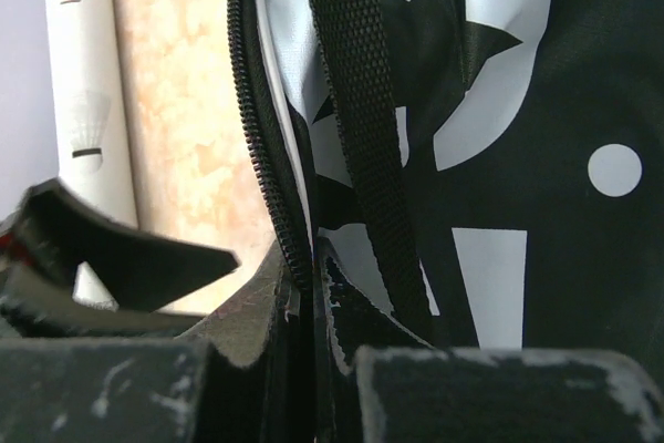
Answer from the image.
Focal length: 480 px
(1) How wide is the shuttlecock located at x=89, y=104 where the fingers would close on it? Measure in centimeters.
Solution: It measures about 3.1 cm.
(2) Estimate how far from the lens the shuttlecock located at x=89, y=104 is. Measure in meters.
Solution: Maybe 0.450 m.
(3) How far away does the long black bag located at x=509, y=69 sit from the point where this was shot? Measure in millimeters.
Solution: 214 mm.
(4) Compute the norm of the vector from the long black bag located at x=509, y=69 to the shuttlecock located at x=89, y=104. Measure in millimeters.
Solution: I get 385 mm.
